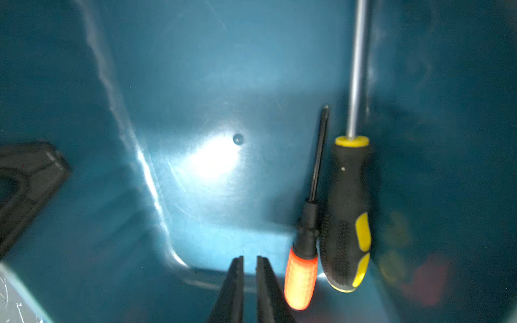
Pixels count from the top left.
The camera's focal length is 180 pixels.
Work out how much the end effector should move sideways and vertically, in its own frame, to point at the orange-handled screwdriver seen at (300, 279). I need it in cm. 3.1 right / 2.8 down
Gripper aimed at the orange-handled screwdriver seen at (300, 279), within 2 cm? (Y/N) N
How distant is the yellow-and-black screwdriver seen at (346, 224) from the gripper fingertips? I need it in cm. 5.5
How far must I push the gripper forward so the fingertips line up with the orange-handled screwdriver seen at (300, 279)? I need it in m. 0.012
